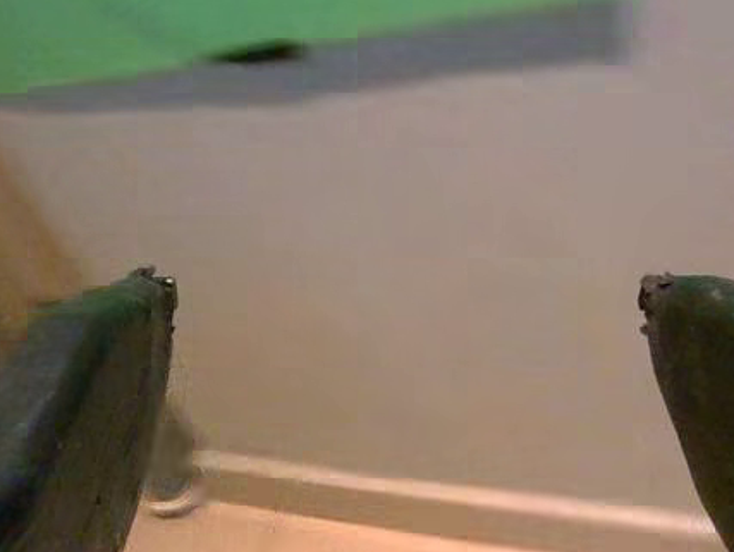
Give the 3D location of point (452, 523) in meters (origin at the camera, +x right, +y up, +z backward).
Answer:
(0.103, -0.298, -0.867)

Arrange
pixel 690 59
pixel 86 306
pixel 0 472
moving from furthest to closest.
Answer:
pixel 690 59 > pixel 86 306 > pixel 0 472

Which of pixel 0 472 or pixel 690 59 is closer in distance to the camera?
pixel 0 472

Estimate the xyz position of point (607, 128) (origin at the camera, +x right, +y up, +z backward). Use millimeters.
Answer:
(163, 101, -467)

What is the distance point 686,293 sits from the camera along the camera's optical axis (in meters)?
0.090

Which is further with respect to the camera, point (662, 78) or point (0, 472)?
point (662, 78)

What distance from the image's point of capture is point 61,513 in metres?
0.064

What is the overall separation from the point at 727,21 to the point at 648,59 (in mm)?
47

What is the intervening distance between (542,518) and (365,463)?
0.213 meters

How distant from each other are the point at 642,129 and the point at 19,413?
0.464 meters

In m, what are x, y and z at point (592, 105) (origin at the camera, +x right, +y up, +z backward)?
(0.150, 0.114, -0.458)

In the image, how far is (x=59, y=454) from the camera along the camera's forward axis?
63 mm

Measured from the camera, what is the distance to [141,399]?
8.9cm

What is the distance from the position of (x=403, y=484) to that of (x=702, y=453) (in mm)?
811

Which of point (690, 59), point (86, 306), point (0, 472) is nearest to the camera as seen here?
point (0, 472)

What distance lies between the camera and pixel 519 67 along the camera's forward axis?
0.454 metres

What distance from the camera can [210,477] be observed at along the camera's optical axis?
976 millimetres

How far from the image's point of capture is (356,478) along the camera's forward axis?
2.929ft

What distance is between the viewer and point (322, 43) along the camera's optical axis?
1.582 ft

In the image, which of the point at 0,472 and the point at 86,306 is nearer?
the point at 0,472

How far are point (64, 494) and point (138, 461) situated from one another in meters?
0.026

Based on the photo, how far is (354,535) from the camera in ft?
3.073
